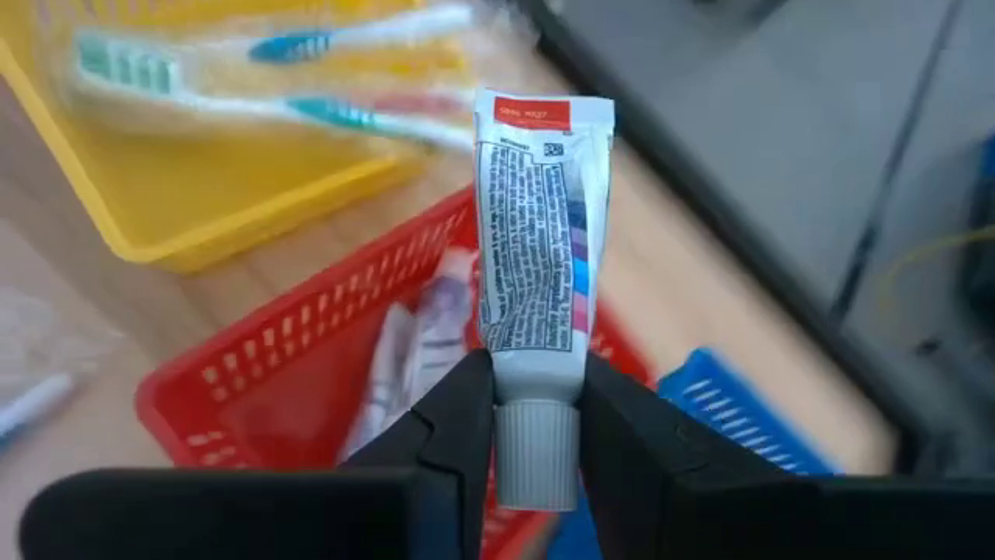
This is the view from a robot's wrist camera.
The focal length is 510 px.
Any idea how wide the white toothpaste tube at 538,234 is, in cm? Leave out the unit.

2.3

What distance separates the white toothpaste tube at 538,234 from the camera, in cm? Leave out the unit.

10.0

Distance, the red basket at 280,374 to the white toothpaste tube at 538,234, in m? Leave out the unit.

0.145

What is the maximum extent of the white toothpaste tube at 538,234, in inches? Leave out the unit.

3.4

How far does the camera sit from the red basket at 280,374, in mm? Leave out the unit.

201

